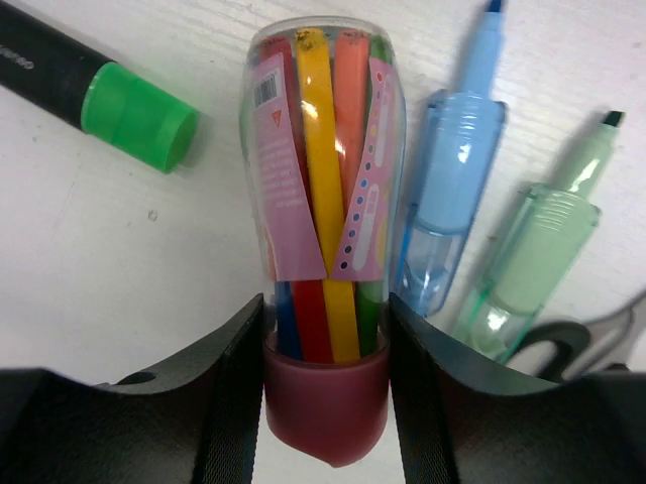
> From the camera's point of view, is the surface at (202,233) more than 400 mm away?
No.
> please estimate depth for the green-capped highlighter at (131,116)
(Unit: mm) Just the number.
130
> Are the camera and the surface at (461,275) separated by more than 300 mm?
No.
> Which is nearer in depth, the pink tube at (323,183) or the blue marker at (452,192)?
pink tube
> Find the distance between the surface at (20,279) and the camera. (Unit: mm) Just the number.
167
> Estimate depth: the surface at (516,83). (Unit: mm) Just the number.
138
